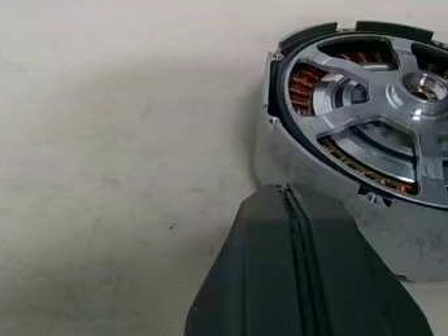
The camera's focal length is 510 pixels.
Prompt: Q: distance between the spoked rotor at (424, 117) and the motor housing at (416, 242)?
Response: Approximately 3.6 cm.

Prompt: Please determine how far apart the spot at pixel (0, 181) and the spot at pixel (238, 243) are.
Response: Approximately 10.2 cm.

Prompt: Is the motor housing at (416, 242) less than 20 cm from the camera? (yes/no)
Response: Yes.

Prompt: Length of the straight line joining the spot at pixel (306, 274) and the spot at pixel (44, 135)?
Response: Approximately 12.2 cm.

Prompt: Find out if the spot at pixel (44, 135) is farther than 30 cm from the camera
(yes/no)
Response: No.

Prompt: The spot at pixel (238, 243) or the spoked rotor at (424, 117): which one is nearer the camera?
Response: The spot at pixel (238, 243).

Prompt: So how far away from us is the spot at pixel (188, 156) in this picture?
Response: Approximately 16.1 cm.

